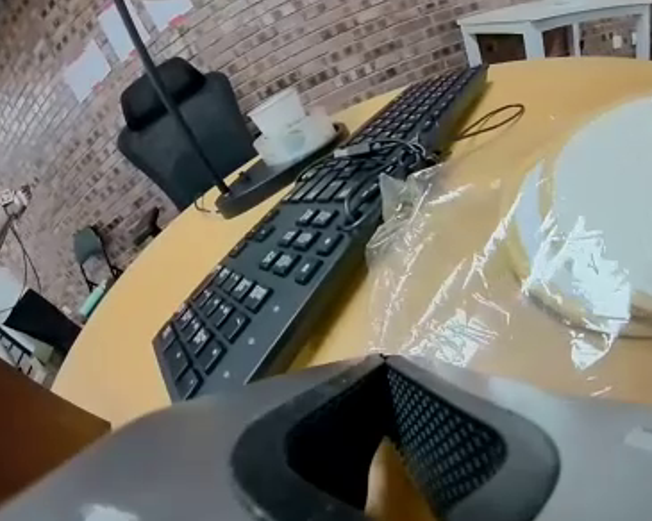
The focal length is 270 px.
Tell me: pixel (597, 36) or the plastic bag seen at (440, 256), which is nearer the camera? -> the plastic bag seen at (440, 256)
Tell me: pixel (502, 40) or pixel (602, 63), which is nearer the camera? -> pixel (602, 63)
Tell me: pixel (231, 334) or pixel (576, 31), which is nearer the camera? -> pixel (231, 334)
Tell me: pixel (381, 163) or pixel (326, 33), which is nearer the camera? -> pixel (381, 163)
How far is pixel (602, 63) away from the plastic bag seen at (440, 256) in centimetres? Round it. -> 39 cm
